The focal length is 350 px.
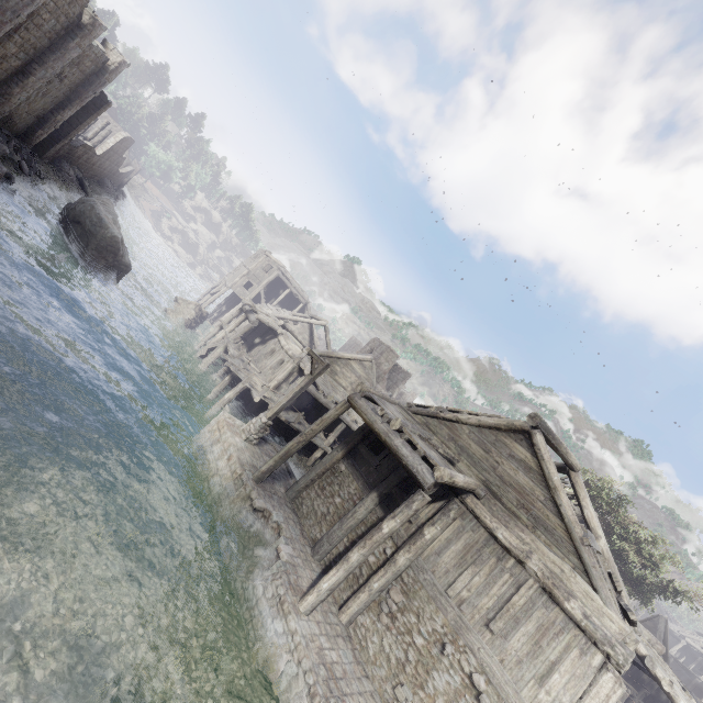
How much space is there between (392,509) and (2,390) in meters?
11.5

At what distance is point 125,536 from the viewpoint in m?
8.39

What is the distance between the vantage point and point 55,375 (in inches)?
432

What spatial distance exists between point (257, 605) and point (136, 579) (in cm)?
327

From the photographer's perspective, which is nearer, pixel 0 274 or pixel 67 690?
pixel 67 690

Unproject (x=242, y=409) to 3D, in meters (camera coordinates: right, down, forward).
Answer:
(-6.63, 3.50, 21.31)

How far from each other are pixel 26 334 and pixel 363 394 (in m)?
11.2

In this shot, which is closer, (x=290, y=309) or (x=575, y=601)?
(x=575, y=601)

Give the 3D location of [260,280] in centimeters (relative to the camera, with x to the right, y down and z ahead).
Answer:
(-988, -772, 3831)

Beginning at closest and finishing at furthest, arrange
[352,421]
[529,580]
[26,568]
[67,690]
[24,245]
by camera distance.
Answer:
1. [67,690]
2. [26,568]
3. [529,580]
4. [24,245]
5. [352,421]

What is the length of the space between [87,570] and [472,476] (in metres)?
10.2

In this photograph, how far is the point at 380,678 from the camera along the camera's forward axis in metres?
9.56

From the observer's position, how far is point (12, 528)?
6512 mm

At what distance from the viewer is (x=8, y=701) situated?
4.79 meters

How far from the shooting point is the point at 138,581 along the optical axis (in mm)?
7738

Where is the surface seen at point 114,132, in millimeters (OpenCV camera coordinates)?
(-34598, -32029, 51375)

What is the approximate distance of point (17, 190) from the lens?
19.1 meters

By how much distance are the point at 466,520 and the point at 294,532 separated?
19.3ft

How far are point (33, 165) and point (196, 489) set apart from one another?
1082 inches

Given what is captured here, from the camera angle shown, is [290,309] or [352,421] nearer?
[352,421]

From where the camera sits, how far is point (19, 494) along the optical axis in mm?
7109

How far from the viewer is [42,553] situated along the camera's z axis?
21.7 feet

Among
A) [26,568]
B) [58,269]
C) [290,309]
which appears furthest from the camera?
[290,309]
